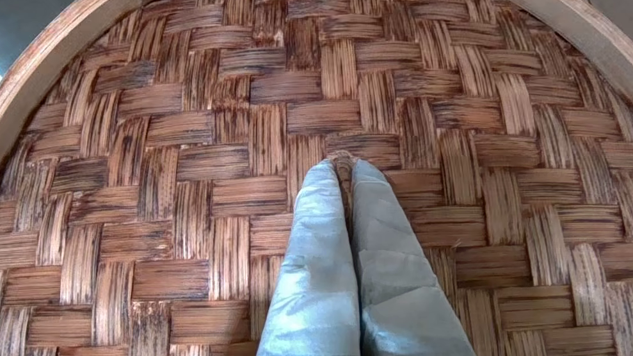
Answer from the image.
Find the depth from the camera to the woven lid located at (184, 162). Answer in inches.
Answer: It's 5.8 in away.
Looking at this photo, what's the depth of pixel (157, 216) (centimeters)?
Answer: Approximately 14.1 cm.
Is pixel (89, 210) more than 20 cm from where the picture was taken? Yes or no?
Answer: No
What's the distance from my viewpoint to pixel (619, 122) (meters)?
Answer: It's roughly 0.161 m from the lens.
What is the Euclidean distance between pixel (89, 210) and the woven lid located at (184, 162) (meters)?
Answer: Just about 0.038 m.
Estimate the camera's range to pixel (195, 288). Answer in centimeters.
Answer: Estimated at 13.4 cm.
